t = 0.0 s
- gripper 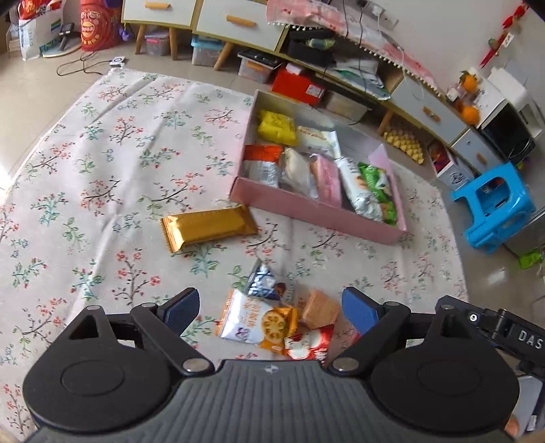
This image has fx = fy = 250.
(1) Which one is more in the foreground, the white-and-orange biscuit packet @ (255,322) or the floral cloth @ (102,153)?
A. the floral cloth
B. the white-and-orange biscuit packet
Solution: B. the white-and-orange biscuit packet
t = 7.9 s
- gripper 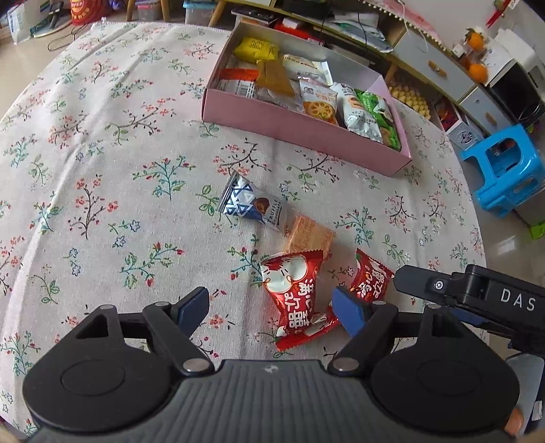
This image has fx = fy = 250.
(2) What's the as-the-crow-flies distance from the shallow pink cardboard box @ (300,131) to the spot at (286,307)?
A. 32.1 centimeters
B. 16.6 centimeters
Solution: B. 16.6 centimeters
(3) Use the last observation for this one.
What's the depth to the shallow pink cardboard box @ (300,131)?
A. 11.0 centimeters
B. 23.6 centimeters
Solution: B. 23.6 centimeters
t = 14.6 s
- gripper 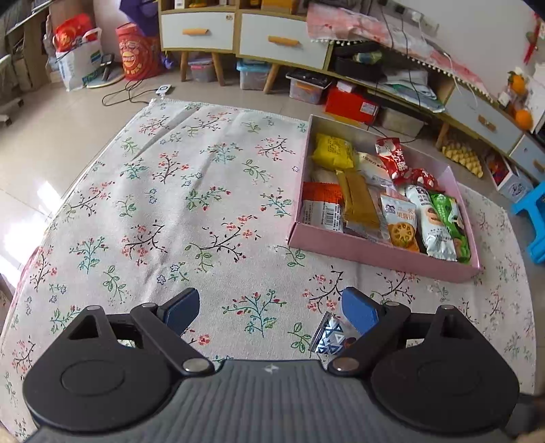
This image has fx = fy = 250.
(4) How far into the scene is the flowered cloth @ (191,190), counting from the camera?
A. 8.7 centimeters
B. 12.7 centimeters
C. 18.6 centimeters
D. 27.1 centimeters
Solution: D. 27.1 centimeters
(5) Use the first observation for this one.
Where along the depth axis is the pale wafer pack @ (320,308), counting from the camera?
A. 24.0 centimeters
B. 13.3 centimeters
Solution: A. 24.0 centimeters
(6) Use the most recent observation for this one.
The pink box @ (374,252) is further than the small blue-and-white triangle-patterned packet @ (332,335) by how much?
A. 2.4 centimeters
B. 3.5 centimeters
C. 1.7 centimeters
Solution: B. 3.5 centimeters
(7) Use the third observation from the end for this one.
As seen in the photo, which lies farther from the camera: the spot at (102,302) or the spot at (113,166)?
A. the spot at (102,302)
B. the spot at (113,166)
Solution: B. the spot at (113,166)
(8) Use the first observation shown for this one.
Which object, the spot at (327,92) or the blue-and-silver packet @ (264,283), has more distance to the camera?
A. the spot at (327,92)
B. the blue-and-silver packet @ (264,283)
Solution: A. the spot at (327,92)
